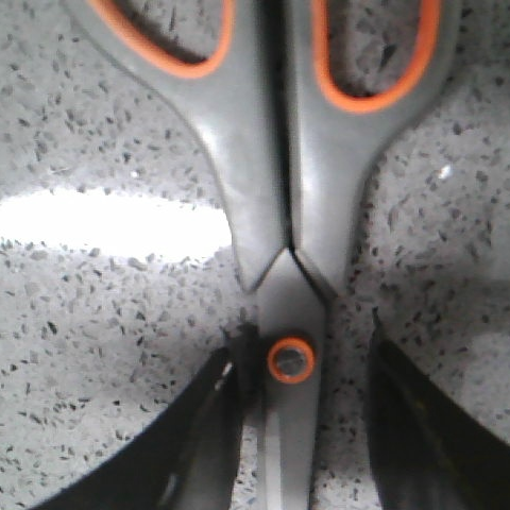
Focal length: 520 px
Query: What about the scissors at <293, 158>, within 25 millimetres of the jaw tips? Return a boolean.
Result: false
